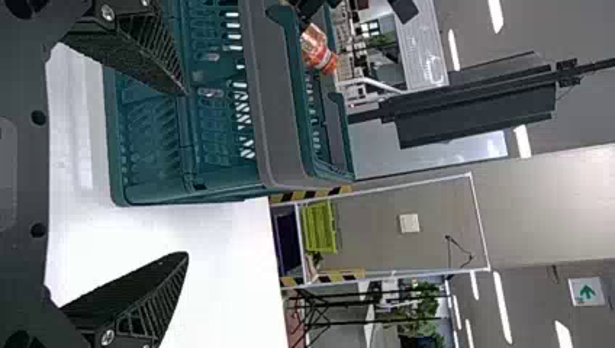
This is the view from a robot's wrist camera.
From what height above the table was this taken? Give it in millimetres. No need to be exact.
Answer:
It's 324 mm up.
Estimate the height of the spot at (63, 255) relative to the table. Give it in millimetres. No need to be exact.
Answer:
It's 0 mm up.
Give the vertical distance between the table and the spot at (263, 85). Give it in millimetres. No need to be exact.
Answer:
Its height is 207 mm.
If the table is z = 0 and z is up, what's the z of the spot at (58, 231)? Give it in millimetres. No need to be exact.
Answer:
Its height is 0 mm.
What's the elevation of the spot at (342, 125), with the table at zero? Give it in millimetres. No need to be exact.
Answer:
Its height is 240 mm.
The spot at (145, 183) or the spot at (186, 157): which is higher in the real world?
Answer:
It's the spot at (186, 157).
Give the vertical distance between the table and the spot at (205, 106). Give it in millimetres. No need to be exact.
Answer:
It's 131 mm up.
